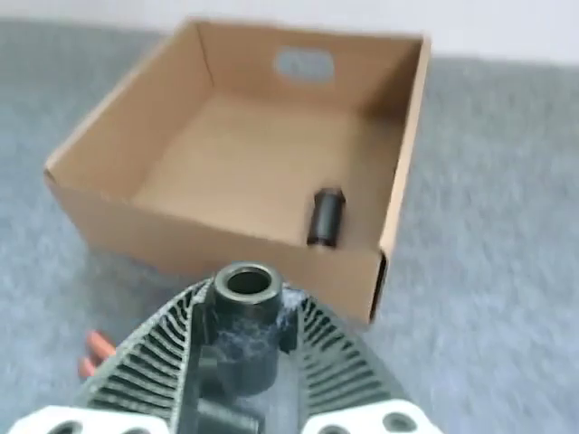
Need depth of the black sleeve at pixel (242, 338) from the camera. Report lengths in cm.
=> Approximately 10.5 centimetres.
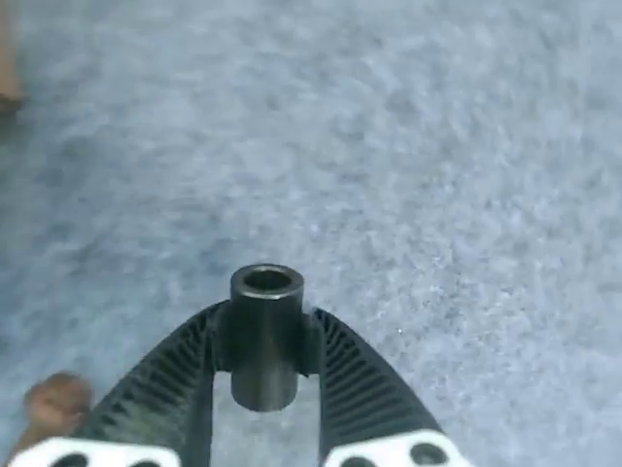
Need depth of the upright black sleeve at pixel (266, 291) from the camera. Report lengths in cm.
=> Approximately 10.7 centimetres.
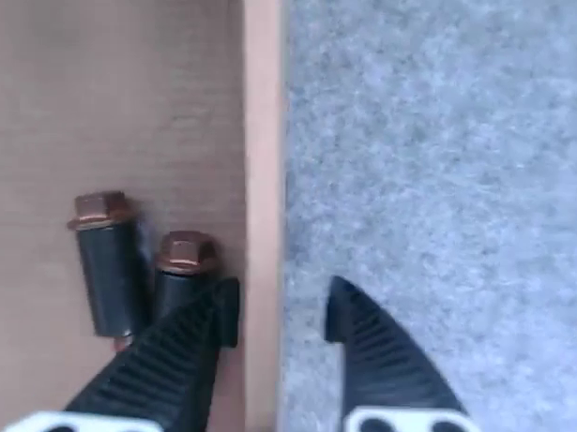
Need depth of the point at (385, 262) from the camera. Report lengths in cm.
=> Approximately 14.1 centimetres.
